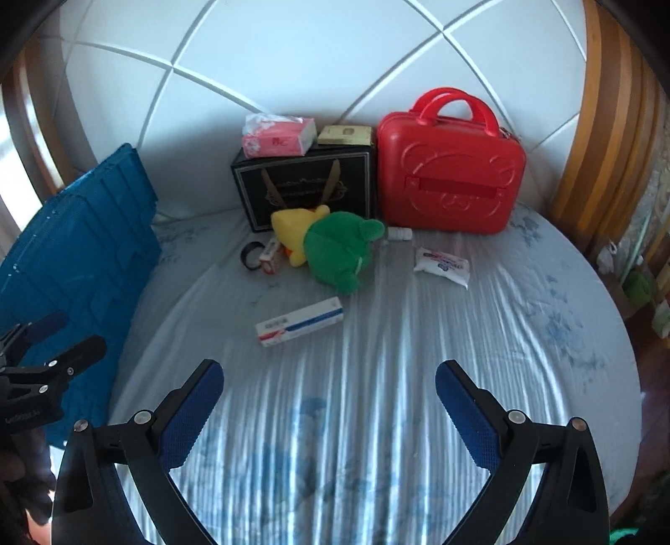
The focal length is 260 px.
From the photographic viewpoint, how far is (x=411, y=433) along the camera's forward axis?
0.936ft

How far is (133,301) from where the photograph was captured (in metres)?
0.43

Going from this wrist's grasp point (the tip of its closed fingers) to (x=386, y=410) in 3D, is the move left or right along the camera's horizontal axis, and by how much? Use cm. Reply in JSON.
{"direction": "right", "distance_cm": 7.4}

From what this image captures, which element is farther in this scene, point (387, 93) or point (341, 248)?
point (387, 93)

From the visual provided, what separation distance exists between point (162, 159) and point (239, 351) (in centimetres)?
54.2

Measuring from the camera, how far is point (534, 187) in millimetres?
586

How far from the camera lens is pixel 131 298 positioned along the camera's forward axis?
0.42 m

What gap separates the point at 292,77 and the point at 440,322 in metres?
0.56

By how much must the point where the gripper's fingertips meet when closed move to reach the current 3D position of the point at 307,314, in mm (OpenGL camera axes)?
(-36, -7, -264)

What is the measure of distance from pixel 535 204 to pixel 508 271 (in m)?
0.46

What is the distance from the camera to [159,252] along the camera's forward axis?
56.4 centimetres

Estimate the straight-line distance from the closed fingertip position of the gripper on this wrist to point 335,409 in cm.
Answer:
23.0

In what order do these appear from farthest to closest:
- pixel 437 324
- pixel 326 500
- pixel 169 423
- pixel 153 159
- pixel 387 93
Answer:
pixel 153 159, pixel 387 93, pixel 437 324, pixel 326 500, pixel 169 423

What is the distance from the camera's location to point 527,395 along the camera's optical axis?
0.28 meters

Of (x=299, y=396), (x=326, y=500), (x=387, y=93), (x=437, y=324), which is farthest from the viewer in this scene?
(x=387, y=93)

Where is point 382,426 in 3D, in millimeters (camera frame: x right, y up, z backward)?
(68, -183, -298)

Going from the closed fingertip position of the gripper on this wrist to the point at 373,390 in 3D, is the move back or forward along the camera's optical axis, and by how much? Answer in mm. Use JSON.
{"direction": "forward", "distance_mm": 201}

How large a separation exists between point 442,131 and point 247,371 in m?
0.51

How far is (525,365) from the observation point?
31.4cm

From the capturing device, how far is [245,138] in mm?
392

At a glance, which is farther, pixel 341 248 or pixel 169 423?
pixel 341 248

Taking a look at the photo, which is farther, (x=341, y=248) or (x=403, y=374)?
(x=341, y=248)

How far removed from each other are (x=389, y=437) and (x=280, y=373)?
180mm

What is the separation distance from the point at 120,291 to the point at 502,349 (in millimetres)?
674

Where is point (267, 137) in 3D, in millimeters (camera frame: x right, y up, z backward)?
(-109, 258, -386)

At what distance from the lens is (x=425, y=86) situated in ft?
1.37

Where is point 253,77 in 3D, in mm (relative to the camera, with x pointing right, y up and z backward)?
(-163, 445, -399)
